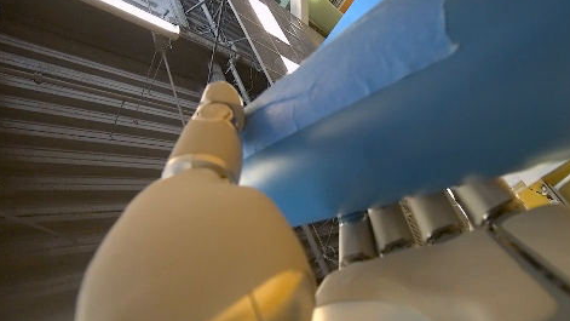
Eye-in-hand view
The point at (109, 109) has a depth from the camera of 150.4 inches.
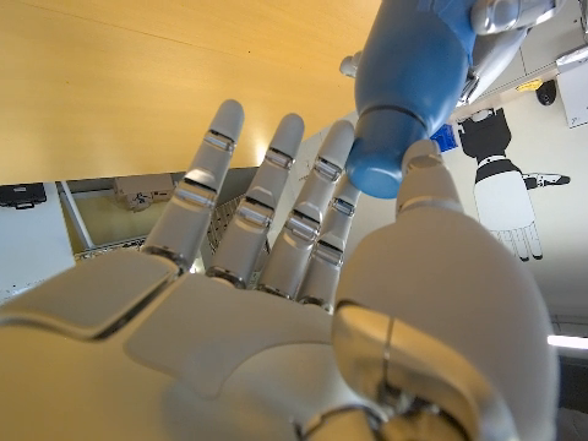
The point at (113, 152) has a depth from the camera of 42.7 inches.
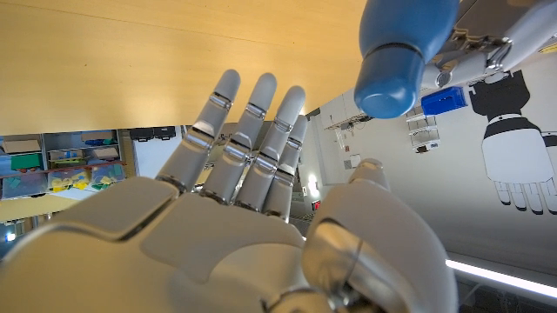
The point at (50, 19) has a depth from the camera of 17.5 inches.
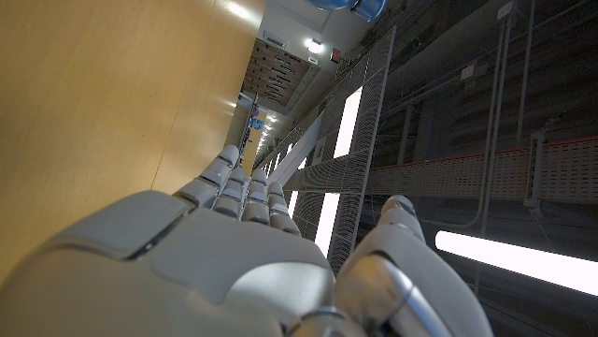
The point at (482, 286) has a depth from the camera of 58.7 inches.
